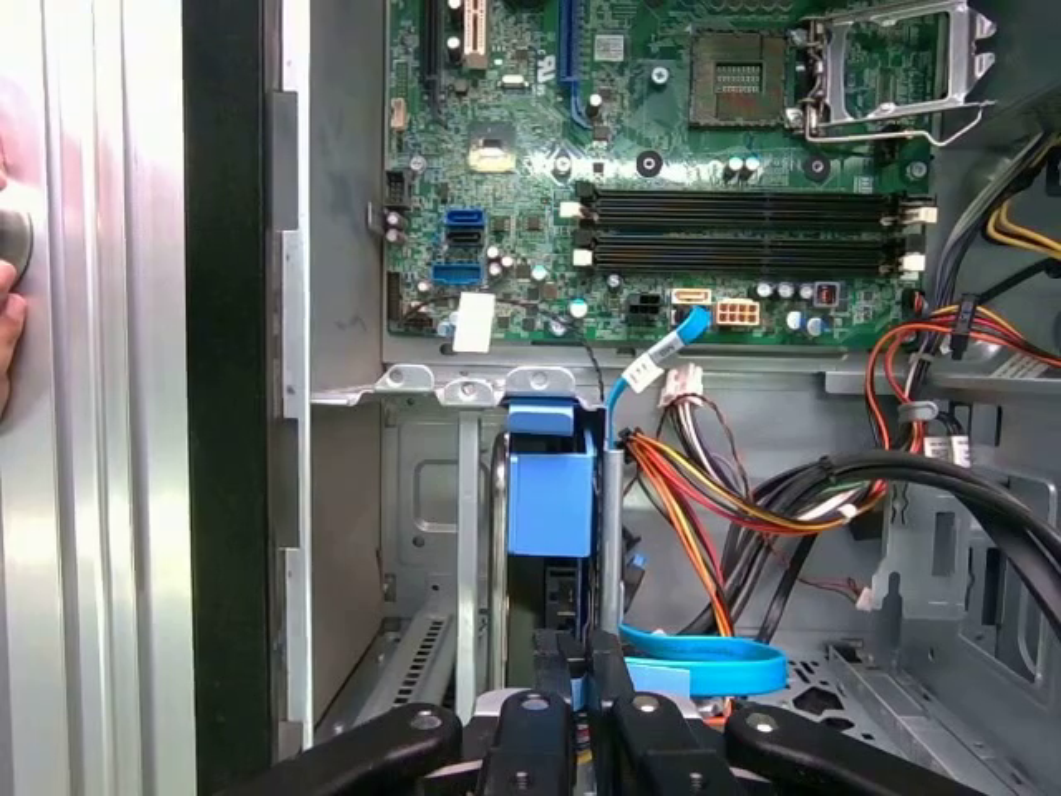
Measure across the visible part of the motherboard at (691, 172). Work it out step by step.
Real span ≈ 24.7 cm
Edges: (387, 168), (931, 176)
Apparent span = √((931 − 387)² + (176 − 168)²) = 544 px
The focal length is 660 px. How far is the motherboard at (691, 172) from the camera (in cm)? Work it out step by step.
Distance = focal length × real span / apparent span = 660 × 24.7 / 544 = 30.0 cm
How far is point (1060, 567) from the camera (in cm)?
19.9
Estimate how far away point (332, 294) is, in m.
0.247
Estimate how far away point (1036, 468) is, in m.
0.225
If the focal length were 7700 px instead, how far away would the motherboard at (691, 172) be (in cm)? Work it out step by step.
Distance = focal length × real span / apparent span = 7700 × 24.7 / 544 = 349.6 cm
